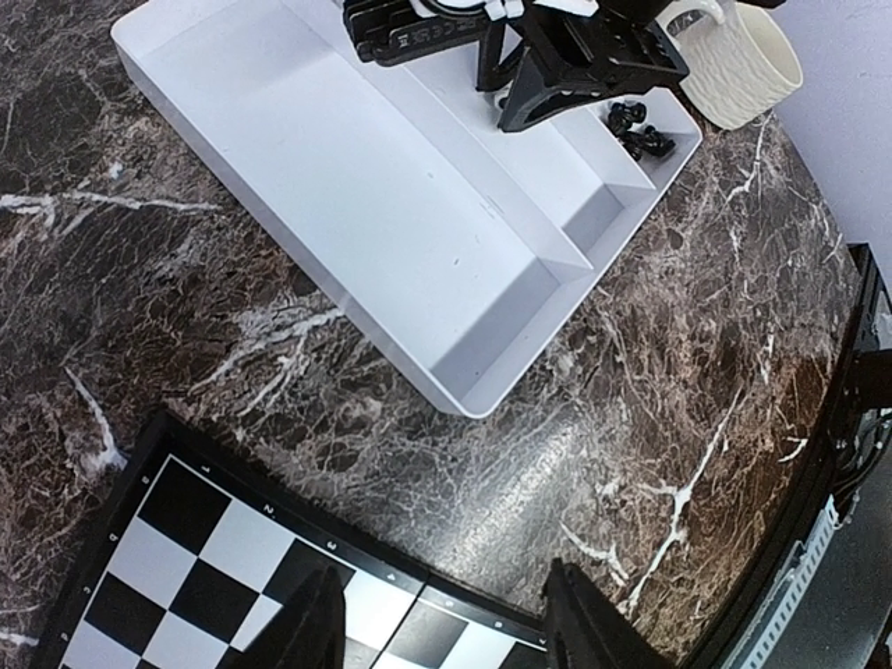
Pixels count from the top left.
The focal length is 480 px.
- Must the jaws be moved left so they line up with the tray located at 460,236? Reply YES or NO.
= NO
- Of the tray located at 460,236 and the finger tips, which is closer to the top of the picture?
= the tray located at 460,236
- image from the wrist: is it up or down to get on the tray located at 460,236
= up
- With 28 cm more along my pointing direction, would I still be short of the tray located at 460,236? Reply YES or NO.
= NO
